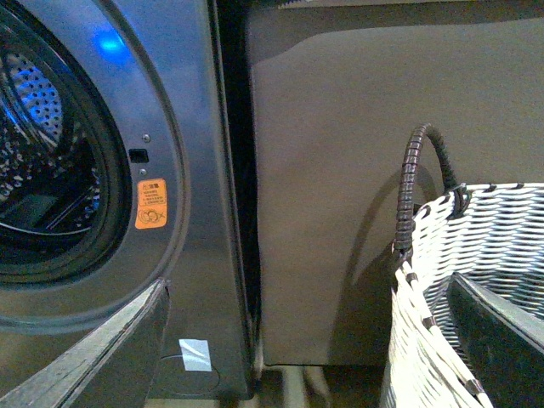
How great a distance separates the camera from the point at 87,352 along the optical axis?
0.067 m

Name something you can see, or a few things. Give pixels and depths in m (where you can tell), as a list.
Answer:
- white woven basket [476,280]
- grey-beige cabinet [358,169]: 0.360 m

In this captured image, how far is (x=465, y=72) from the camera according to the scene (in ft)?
1.008

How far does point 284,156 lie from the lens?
0.357 meters

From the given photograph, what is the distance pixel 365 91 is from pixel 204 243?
0.241m

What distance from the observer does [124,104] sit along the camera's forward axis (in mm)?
317

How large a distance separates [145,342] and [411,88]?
318mm

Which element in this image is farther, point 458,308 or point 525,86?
point 525,86

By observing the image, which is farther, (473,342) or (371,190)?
(371,190)

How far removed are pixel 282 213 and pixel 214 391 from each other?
1.168 ft

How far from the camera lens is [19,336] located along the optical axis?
507mm

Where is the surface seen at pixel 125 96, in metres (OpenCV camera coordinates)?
(-0.137, -0.104, 0.313)

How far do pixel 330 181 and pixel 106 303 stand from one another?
1.132ft

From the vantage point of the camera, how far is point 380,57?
11.94 inches

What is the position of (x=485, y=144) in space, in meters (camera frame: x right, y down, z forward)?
(0.218, -0.065, 0.342)

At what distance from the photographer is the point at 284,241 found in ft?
1.369

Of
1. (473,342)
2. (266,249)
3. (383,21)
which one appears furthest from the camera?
(266,249)

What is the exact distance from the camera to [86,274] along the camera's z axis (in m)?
0.440
